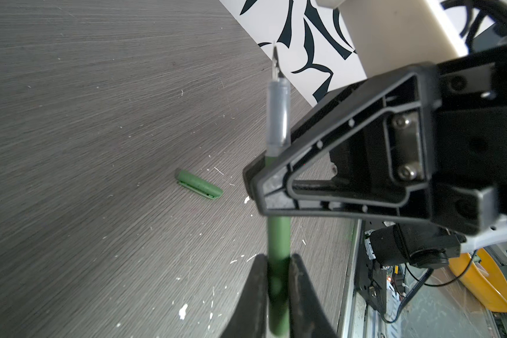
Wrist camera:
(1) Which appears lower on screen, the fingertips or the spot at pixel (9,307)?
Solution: the spot at pixel (9,307)
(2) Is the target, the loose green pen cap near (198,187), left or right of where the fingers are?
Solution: left
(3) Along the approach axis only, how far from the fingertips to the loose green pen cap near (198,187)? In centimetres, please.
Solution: 14.6
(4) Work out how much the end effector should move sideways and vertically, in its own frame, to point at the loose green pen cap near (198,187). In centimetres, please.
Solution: left 9.8 and down 5.9
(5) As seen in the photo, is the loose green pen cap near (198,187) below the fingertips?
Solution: no
